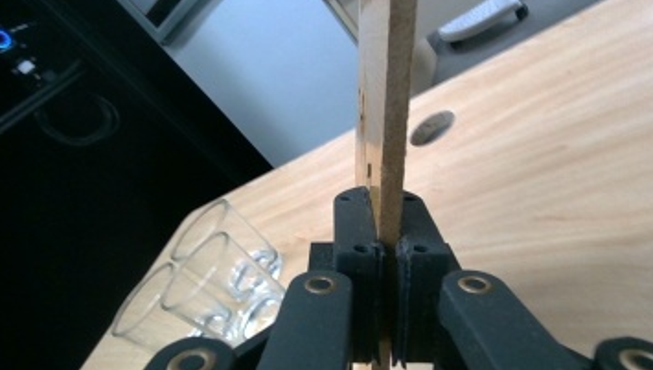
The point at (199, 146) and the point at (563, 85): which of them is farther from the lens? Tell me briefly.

Farther: the point at (199, 146)

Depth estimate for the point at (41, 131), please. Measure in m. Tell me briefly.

Around 1.42m.

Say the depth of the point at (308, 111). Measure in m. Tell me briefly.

1.79m from the camera.

